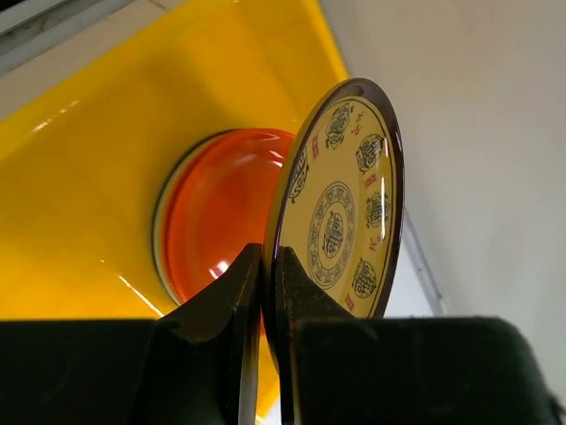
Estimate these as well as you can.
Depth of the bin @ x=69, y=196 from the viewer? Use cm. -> 22.6cm or so.
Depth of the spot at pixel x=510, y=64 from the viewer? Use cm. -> 28.8cm or so.
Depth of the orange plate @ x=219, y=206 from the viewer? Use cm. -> 25.3cm or so.
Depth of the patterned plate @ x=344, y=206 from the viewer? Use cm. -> 20.0cm or so.
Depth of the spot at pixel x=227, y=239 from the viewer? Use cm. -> 26.2cm or so.
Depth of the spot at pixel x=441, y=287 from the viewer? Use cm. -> 56.5cm or so.
